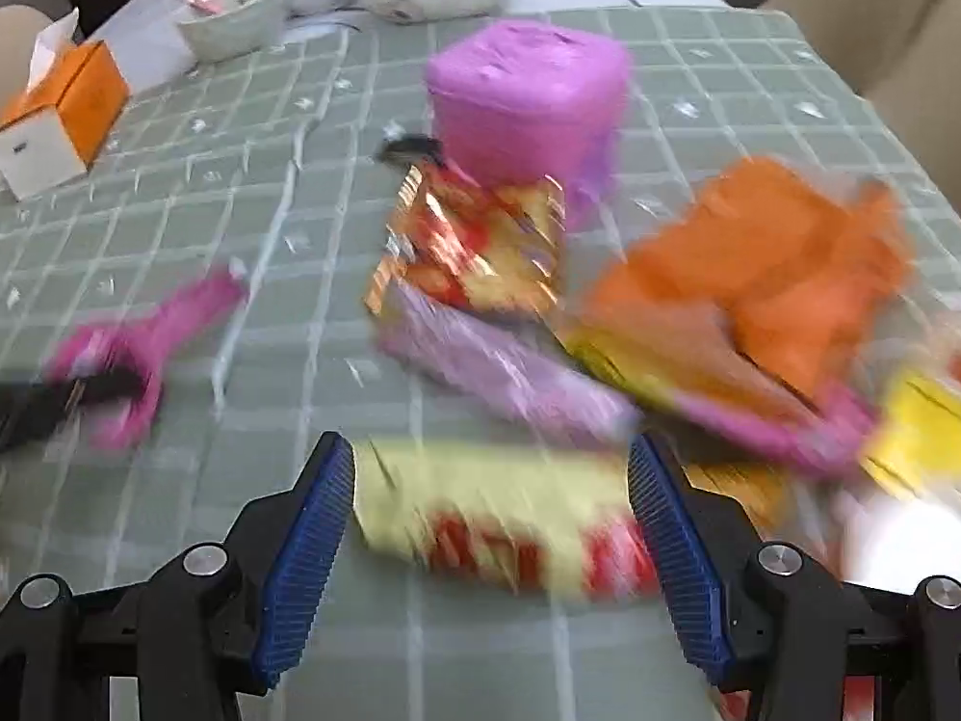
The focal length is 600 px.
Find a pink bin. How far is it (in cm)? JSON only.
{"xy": [529, 101], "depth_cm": 23.7}
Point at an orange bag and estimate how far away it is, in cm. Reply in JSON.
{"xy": [796, 267], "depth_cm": 22.3}
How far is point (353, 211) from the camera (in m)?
0.34
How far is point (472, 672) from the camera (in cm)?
17.2
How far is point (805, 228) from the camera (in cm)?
24.9
